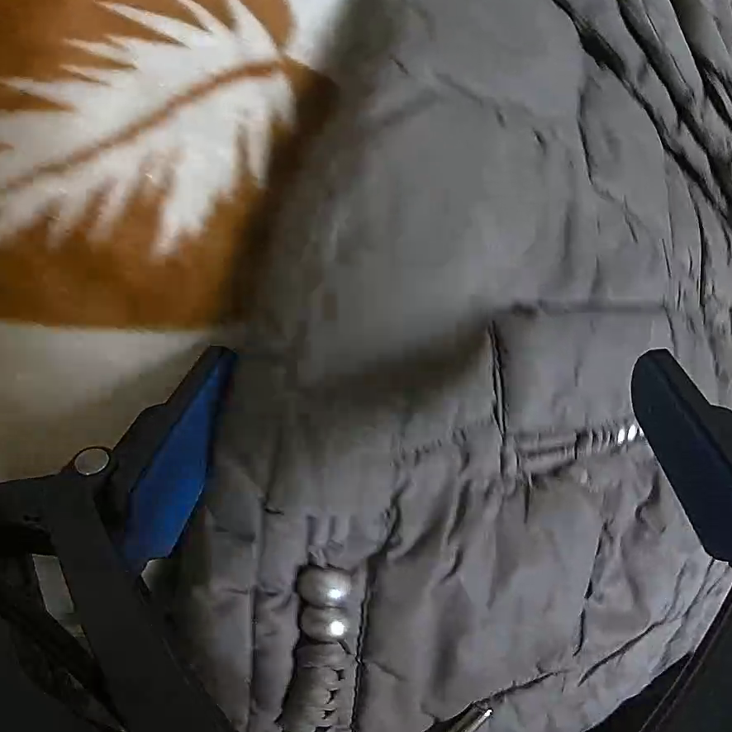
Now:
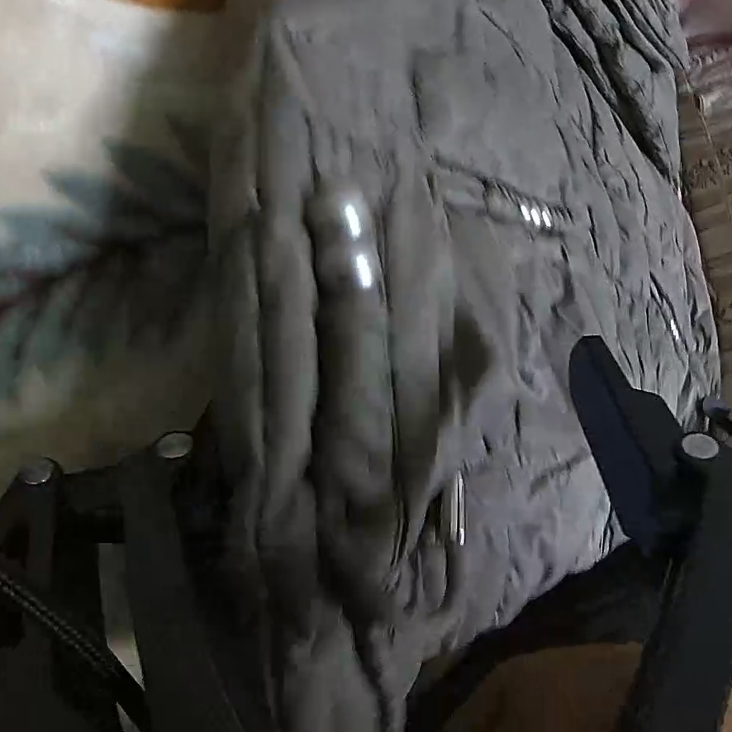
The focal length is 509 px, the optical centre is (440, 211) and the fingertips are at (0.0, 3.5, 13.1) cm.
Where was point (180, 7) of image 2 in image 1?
[243, 311]
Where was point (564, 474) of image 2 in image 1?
[616, 658]
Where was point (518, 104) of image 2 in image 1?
[625, 305]
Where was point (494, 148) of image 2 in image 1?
[589, 388]
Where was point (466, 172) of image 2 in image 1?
[555, 434]
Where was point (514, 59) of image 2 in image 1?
[627, 237]
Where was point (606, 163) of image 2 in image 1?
[712, 300]
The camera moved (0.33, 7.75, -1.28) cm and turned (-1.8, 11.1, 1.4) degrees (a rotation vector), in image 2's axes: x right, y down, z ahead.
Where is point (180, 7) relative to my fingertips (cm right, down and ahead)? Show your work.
In image 1: (243, 311)
Lens distortion: too large to triangulate
Depth ≈ 11.8 cm
Right of the camera ≈ -7.1 cm
Down from the camera ≈ -5.6 cm
From the fingertips = (right, down, depth) − fingertips = (-7.1, -5.6, 11.8) − (0.0, 3.5, 13.1) = (-7.1, -9.1, -1.3) cm
If I closed now, would that point be between the fingertips? no
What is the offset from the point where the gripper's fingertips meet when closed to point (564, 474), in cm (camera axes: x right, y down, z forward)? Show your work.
In image 1: (616, 658)
Lens distortion: too large to triangulate
Depth ≈ 16.5 cm
Right of the camera ≈ 4.6 cm
Down from the camera ≈ 9.7 cm
From the fingertips = (right, down, depth) − fingertips = (4.6, 9.7, 16.5) − (0.0, 3.5, 13.1) = (4.6, 6.2, 3.4) cm
If I closed now, would that point be between the fingertips? no
